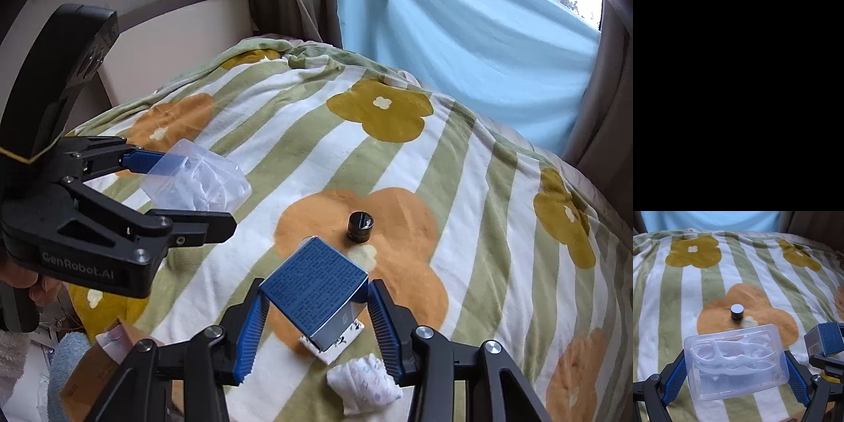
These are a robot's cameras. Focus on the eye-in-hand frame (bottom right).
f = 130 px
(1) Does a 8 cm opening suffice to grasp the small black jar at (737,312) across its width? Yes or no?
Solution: Yes.
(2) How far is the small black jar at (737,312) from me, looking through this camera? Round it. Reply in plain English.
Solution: 34 cm, roughly.
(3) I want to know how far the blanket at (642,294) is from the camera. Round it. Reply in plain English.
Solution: The camera is 33 cm from the blanket at (642,294).
